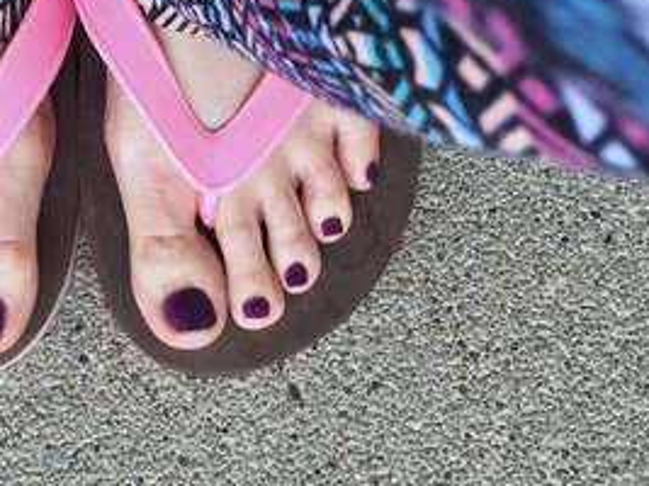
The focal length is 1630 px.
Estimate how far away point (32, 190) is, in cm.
53.0
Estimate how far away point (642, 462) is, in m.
0.502
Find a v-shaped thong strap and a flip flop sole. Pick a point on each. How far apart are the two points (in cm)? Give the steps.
V-shaped thong strap: pixel (161, 83), depth ~ 51.1 cm
Flip flop sole: pixel (302, 309), depth ~ 51.8 cm
Difference across the image ~ 8.4 cm
Depth difference = 51.8 - 51.1 = 0.7 cm
Total distance = sqrt(difference across the image**2 + depth difference**2) = sqrt(8.4**2 + 0.7**2) = 8.4 cm
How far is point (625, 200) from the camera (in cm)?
52.0
